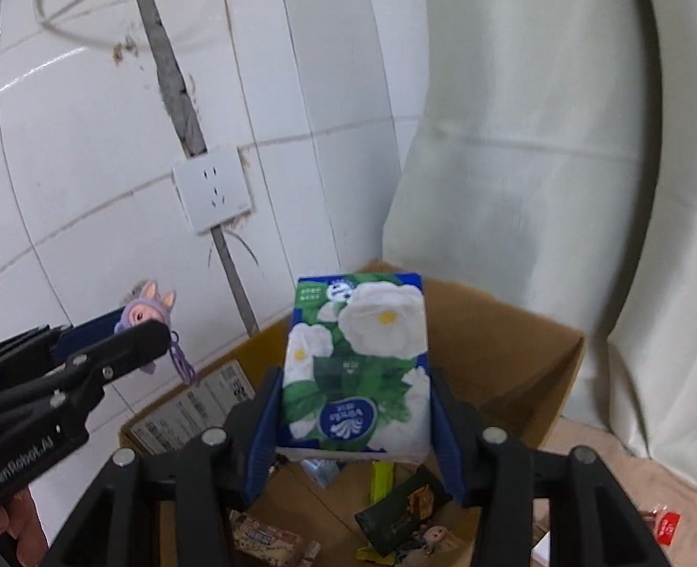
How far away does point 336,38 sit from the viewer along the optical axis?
0.256 metres

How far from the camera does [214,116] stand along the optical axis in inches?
12.59

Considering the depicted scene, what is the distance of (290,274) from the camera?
0.460 m

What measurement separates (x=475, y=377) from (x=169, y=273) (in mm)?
364

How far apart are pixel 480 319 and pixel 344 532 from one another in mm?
244

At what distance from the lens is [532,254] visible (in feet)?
0.708

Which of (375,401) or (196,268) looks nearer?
(375,401)

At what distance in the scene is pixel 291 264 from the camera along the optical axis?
1.459ft

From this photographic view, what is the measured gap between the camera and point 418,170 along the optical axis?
0.240 metres

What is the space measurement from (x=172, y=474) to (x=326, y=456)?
52mm

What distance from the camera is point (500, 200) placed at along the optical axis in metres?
0.201

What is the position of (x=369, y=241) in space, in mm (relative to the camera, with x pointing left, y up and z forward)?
(-24, 48, 368)

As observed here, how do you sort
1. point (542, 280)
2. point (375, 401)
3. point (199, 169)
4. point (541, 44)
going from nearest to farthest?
point (375, 401) < point (541, 44) < point (542, 280) < point (199, 169)

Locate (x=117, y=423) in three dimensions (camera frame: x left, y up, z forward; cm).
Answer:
(30.4, -18.1, 31.4)

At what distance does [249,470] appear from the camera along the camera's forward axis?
68 mm

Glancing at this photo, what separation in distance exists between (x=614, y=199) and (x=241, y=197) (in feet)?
1.246

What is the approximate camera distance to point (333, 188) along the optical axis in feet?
1.053

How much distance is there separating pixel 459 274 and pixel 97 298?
0.384 meters

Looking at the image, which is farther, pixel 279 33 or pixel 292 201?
pixel 292 201

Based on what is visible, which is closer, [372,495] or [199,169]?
[372,495]

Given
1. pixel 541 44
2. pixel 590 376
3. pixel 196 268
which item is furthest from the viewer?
pixel 196 268

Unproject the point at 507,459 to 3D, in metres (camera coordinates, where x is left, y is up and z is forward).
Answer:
(-0.039, -0.043, 0.064)

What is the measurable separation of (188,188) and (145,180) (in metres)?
0.053
